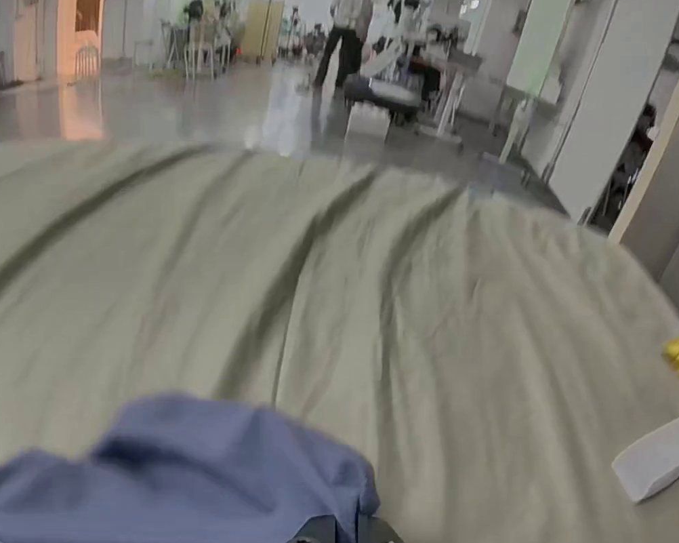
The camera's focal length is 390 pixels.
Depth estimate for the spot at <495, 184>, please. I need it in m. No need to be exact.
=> 2.72 metres
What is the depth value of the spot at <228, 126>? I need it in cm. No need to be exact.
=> 288 centimetres
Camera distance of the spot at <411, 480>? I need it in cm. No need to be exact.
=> 20 centimetres
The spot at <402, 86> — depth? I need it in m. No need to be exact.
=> 3.45 metres
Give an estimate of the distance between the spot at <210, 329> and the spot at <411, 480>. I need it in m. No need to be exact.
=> 0.18 metres
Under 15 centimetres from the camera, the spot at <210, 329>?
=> no
